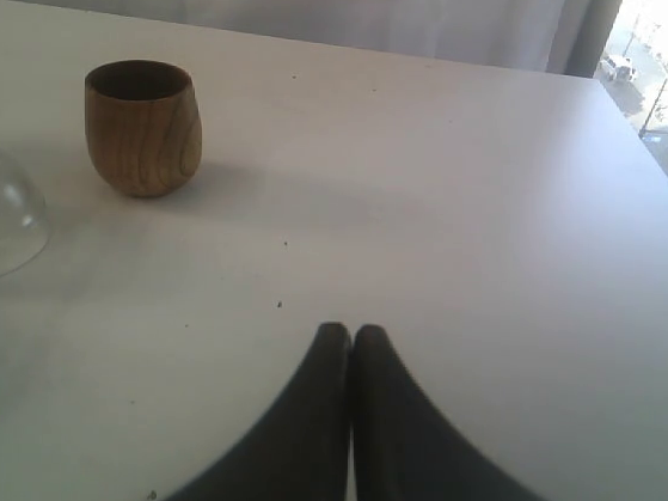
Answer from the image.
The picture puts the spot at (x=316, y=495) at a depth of 6.4 centimetres.
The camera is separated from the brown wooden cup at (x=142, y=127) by 37.3 centimetres.
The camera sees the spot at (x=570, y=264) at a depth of 42.2 centimetres.
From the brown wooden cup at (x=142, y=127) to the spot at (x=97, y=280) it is 9.9 centimetres.
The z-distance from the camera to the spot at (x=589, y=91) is 69.4 centimetres.
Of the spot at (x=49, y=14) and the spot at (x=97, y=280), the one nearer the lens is the spot at (x=97, y=280).
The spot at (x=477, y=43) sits 74.8 centimetres from the camera.
